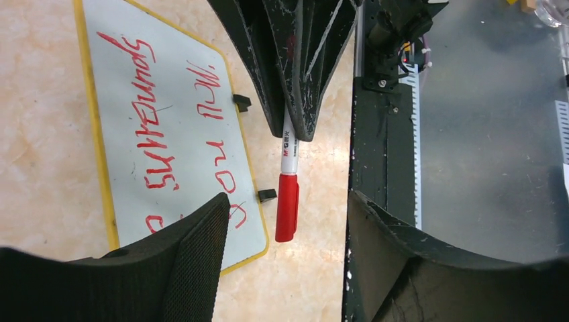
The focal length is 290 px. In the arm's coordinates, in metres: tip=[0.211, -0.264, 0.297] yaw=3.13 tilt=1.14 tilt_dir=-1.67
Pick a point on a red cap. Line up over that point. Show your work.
Red cap: at (287, 202)
Where the gripper would land: (281, 204)
Gap right in the image ≈ 0.004 m
Gap up in the image ≈ 0.000 m
Image right, in the arm's axes = (cos(yaw), sin(yaw)) = (cos(3.13), sin(3.13)) = (-1.000, 0.012)
Image up, in the arm's axes = (-sin(yaw), cos(yaw)) = (-0.012, -1.000)
Move = gap right * image right + gap up * image up = 0.004 * (-1.000, 0.012) + 0.000 * (-0.012, -1.000) = (-0.004, 0.000) m
Goal = tip + move = (0.211, -0.264) + (-0.004, 0.000) = (0.207, -0.264) m
Distance to move = sqrt((-0.004)^2 + 0.000^2) = 0.004 m
Lined up before moving (within 0.02 m)? 0.004 < 0.02, so yes
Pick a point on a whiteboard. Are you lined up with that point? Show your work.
Whiteboard: at (168, 134)
Where the gripper would land: (281, 204)
Gap right in the image ≈ -0.096 m
Gap up in the image ≈ 0.083 m
Image right, in the arm's axes = (cos(yaw), sin(yaw)) = (cos(3.13), sin(3.13)) = (-1.000, 0.012)
Image up, in the arm's axes = (-sin(yaw), cos(yaw)) = (-0.012, -1.000)
Move = gap right * image right + gap up * image up = -0.096 * (-1.000, 0.012) + 0.083 * (-0.012, -1.000) = (0.095, -0.084) m
Goal = tip + move = (0.211, -0.264) + (0.095, -0.084) = (0.306, -0.348) m
Distance to move = sqrt(0.095^2 + (-0.084)^2) = 0.127 m
Lined up (within 0.02 m)? 0.127 >= 0.02, so no
